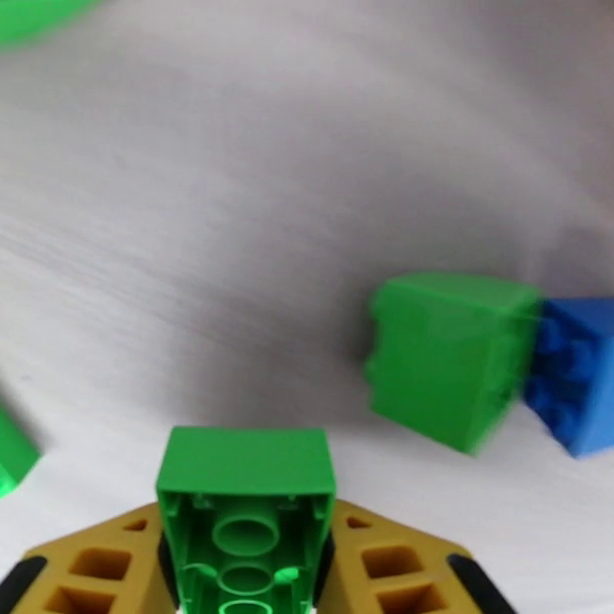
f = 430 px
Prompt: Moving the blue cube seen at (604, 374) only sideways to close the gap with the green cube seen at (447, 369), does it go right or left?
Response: left

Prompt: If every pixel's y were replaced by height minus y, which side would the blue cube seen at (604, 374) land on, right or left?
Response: right

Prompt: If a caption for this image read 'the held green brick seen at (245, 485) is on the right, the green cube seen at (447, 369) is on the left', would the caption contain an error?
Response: yes

